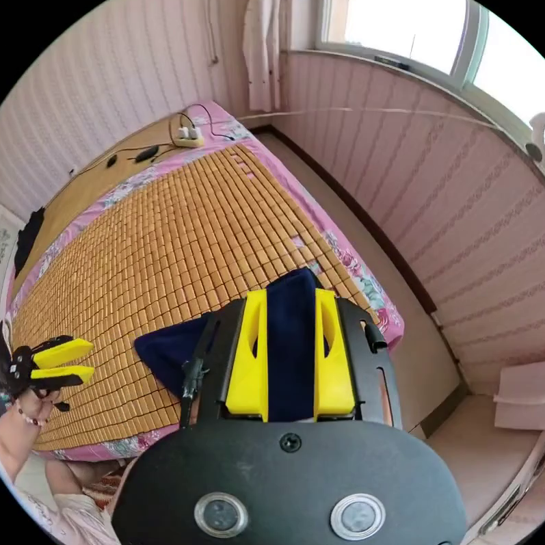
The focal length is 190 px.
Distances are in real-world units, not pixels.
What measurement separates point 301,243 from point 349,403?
429 millimetres

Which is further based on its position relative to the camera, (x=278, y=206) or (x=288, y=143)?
(x=288, y=143)

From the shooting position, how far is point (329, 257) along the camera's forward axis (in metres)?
0.432

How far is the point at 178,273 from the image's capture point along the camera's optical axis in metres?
0.458

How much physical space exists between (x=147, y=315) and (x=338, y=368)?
48.7cm

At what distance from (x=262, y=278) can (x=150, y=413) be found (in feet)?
1.319

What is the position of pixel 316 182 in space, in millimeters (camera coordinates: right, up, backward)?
(313, 674, -1330)

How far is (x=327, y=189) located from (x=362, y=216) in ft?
1.138

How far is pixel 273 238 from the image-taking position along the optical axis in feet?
1.561

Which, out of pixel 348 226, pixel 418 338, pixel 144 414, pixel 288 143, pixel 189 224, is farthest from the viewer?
pixel 288 143

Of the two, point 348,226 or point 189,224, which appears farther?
point 348,226

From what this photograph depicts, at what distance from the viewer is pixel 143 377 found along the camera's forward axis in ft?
1.121

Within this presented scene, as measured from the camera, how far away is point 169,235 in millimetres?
519

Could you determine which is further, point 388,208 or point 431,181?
point 388,208

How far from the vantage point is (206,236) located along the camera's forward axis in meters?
0.501

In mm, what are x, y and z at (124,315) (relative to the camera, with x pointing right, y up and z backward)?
(-394, -102, -417)

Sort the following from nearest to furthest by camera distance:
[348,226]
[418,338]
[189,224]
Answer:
1. [189,224]
2. [418,338]
3. [348,226]

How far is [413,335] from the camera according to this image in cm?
81.0

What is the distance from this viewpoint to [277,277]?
0.424 m

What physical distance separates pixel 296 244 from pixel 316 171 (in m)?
1.184

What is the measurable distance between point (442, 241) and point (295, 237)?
0.703m

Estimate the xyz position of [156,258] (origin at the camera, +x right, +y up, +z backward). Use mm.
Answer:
(-324, 43, -487)

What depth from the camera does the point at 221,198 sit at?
567 mm
